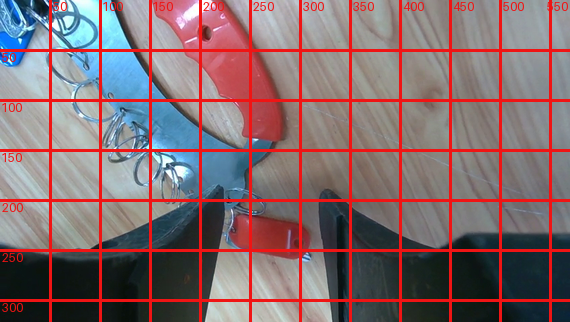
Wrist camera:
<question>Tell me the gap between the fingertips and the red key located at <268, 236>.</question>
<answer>~3 centimetres</answer>
